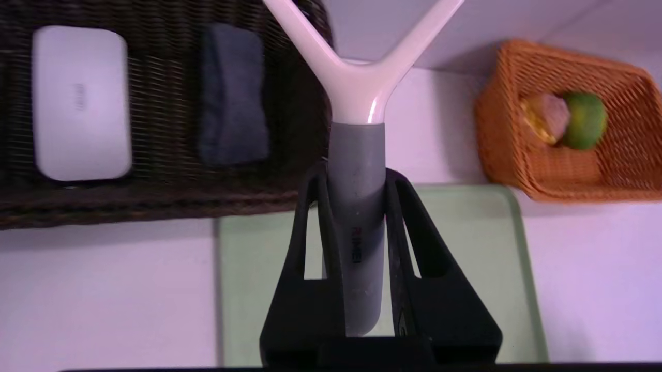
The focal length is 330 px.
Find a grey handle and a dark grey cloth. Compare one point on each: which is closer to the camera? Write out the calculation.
Grey handle: pixel (357, 141), depth ≈ 10.8 cm
Dark grey cloth: pixel (233, 141), depth ≈ 28.6 cm
Compare the depths: 10.8 < 28.6
Answer: grey handle
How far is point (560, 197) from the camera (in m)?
0.372
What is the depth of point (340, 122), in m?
0.108
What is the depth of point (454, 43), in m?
0.405
